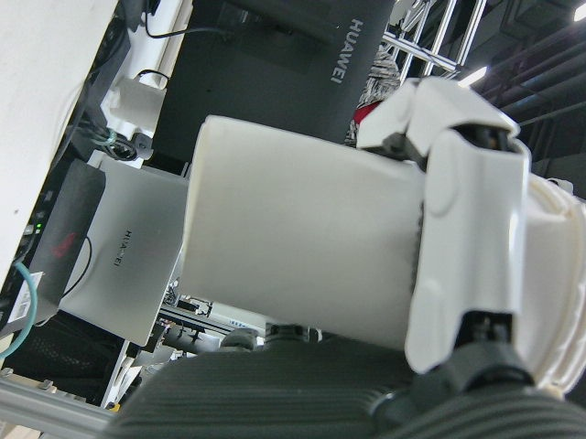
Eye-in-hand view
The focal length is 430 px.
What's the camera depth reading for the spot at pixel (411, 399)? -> The spot at pixel (411, 399) has a depth from the camera of 8.4cm.
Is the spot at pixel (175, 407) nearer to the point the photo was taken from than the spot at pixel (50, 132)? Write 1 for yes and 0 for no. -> 1
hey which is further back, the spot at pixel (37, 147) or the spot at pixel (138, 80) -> For the spot at pixel (37, 147) versus the spot at pixel (138, 80), the deeper object is the spot at pixel (138, 80).
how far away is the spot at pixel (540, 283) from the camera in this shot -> The camera's distance to the spot at pixel (540, 283) comes out to 10.7cm.
